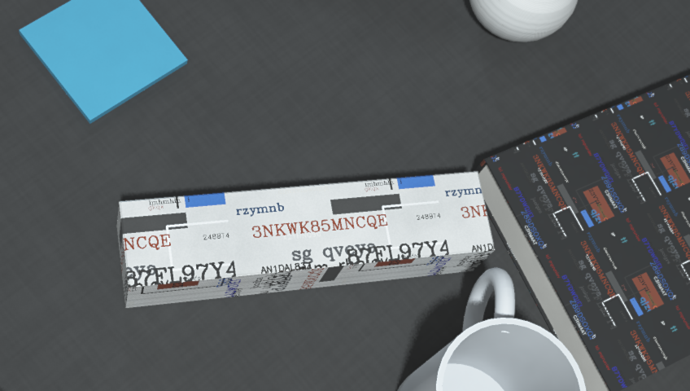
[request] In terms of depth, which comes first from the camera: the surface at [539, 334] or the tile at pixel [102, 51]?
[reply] surface at [539, 334]
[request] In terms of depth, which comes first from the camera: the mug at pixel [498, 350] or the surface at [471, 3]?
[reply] mug at pixel [498, 350]
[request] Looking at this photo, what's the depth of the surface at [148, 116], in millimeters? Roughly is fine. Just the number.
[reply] 655
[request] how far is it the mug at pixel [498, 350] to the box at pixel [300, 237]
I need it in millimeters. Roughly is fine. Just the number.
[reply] 118
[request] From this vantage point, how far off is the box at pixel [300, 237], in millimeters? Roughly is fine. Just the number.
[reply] 606
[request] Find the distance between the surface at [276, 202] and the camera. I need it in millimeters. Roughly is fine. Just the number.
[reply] 610
